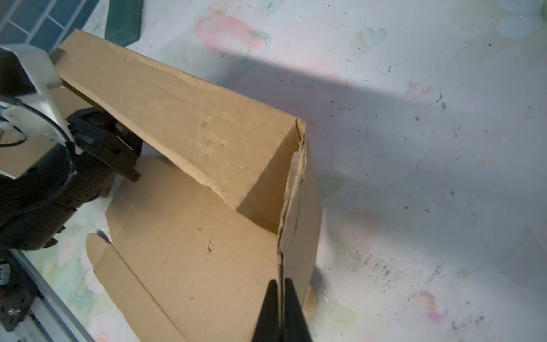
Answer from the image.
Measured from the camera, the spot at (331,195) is 25 cm away.
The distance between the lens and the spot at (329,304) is 22 cm.
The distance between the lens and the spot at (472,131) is 22 cm.
